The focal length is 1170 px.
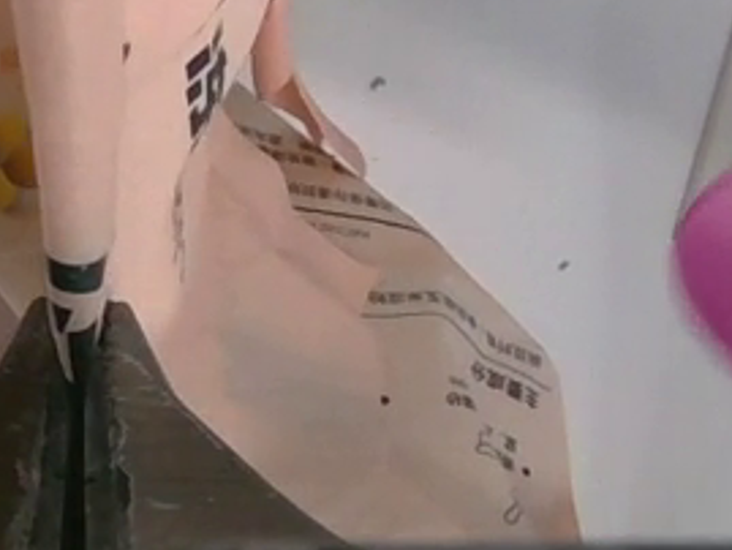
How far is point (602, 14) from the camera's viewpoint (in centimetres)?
52.5

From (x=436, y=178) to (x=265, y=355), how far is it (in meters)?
0.22

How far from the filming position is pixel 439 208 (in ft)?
1.40

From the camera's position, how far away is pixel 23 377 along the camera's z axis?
111mm

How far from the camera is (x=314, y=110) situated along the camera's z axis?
364 millimetres

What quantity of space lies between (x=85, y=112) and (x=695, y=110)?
1.750 feet

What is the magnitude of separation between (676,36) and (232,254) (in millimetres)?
422

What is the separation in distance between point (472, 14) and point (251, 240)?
0.25 meters

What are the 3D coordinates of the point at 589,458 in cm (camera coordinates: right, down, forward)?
(8.6, 7.4, 51.5)

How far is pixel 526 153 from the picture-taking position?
47.5cm

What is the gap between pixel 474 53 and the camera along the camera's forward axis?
1.456 ft

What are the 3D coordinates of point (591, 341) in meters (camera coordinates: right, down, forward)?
(0.088, 0.026, 0.519)

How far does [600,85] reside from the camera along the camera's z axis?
20.67 inches

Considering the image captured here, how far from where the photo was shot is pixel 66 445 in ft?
0.33

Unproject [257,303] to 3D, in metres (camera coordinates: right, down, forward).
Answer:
(-0.020, 0.005, 0.212)

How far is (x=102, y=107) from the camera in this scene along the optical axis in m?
0.11

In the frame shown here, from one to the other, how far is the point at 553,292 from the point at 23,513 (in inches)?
16.57
